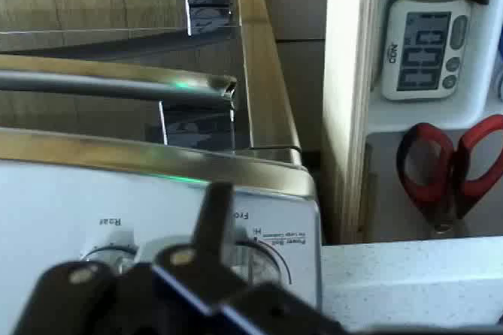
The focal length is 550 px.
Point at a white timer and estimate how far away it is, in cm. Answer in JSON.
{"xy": [424, 48], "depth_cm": 41.8}
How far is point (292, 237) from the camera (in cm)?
31.4
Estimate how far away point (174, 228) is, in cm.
31.1
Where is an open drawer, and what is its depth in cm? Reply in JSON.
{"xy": [347, 97], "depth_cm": 40.9}
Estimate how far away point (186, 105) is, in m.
0.424
